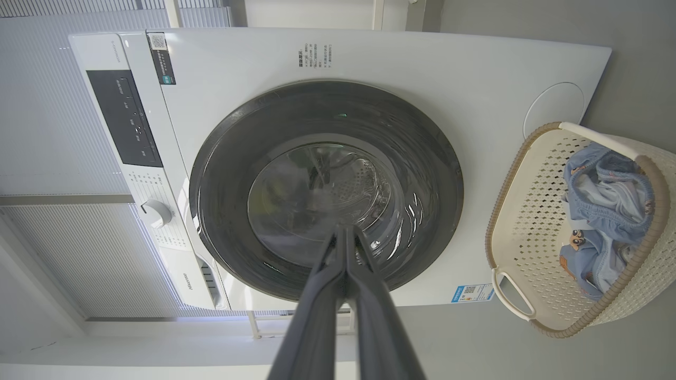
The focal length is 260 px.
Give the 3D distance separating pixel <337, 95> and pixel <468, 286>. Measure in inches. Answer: 22.5
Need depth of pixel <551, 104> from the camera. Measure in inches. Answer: 15.6
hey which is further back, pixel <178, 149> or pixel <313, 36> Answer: pixel <178, 149>
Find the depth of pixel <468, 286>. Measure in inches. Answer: 25.0
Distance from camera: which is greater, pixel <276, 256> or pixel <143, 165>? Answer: pixel <276, 256>
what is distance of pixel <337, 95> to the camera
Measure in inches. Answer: 12.8
